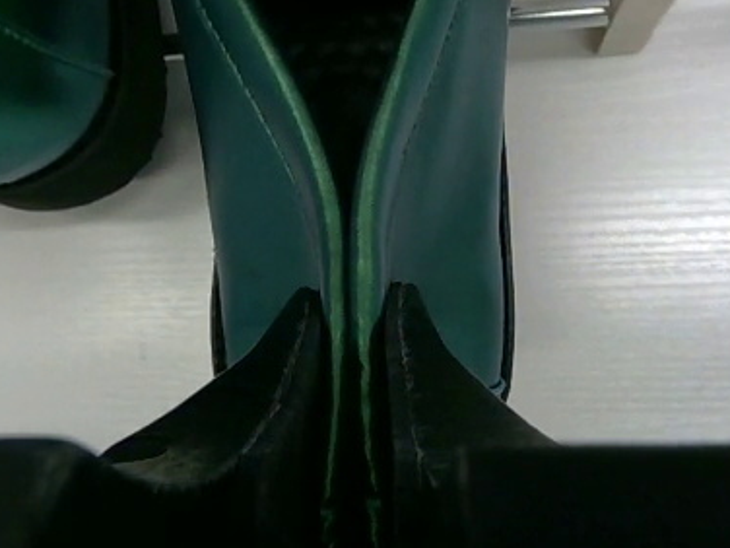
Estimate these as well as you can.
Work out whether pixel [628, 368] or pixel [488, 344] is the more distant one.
pixel [628, 368]
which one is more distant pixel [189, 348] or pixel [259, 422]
pixel [189, 348]
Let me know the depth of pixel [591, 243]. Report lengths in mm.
256
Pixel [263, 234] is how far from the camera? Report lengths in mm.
153
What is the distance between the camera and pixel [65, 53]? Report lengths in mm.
186
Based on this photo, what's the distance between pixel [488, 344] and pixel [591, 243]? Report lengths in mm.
102
